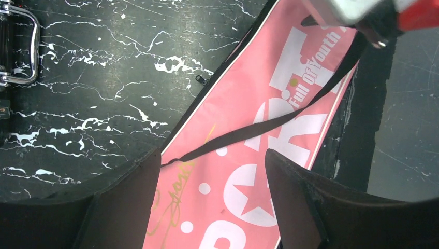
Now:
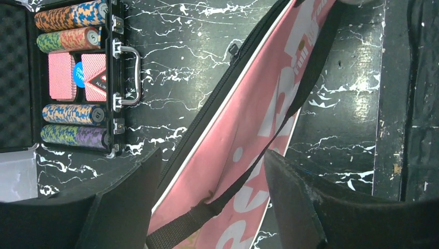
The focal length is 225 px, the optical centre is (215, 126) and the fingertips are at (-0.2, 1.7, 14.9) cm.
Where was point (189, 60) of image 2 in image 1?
[108, 43]
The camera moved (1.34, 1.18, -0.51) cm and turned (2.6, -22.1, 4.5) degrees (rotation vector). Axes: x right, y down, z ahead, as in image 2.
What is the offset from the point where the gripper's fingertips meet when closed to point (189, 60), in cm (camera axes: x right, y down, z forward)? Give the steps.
In image 1: (108, 43)
Lens distortion: small
Without the rotation = (108, 43) rotated by (-2.6, 22.1, -4.5) degrees = (198, 66)
Parallax in x = 198 - 189 = 9 px, too small to triangulate
Depth ≈ 38.1 cm
Right of the camera ≈ -4.3 cm
Down from the camera ≈ -11.3 cm
Offset = (right, down, depth) - fingertips = (-4.3, -11.3, 38.1) - (-0.2, 1.7, 14.9) = (-4.1, -13.0, 23.2) cm
If I closed now, would that point be between the fingertips? no
